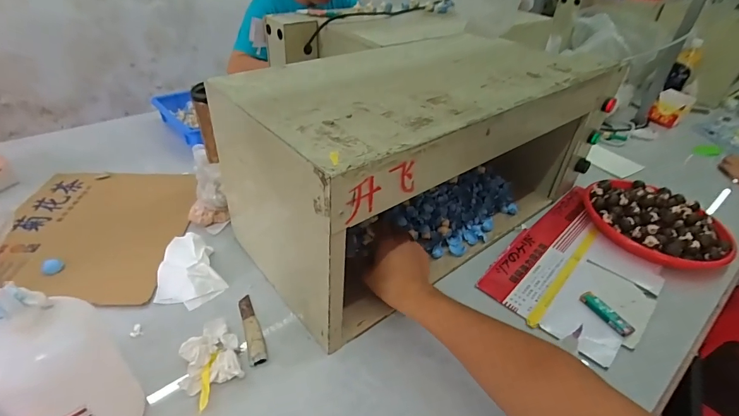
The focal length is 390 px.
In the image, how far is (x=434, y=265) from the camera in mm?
640

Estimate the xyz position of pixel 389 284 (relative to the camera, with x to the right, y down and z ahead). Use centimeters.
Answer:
(2.7, 10.3, 52.5)

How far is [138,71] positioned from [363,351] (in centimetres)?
197.3

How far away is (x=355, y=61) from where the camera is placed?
2.059 feet

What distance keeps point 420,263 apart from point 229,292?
291 mm

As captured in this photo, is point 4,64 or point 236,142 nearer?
point 236,142

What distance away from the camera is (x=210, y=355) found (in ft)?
1.601

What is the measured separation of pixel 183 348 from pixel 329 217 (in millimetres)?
264

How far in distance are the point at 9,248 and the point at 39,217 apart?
0.079 m

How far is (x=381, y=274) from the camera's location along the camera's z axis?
534 millimetres

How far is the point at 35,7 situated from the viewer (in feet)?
5.321

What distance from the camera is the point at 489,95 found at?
20.84 inches

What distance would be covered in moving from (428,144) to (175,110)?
0.819 meters

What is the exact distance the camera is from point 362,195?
0.395 m

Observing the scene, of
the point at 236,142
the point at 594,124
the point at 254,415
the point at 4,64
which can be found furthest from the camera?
the point at 4,64

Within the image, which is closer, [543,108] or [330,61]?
[543,108]

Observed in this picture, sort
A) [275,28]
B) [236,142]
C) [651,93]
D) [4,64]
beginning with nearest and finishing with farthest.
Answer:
[236,142], [275,28], [651,93], [4,64]

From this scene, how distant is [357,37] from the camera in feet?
2.436

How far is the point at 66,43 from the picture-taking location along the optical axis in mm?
1711

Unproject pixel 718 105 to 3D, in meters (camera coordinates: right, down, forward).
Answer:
(1.121, -0.330, 1.254)

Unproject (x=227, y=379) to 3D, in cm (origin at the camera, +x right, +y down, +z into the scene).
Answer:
(-17.2, 20.8, 47.5)

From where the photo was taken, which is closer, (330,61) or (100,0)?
(330,61)

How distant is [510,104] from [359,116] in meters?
0.206
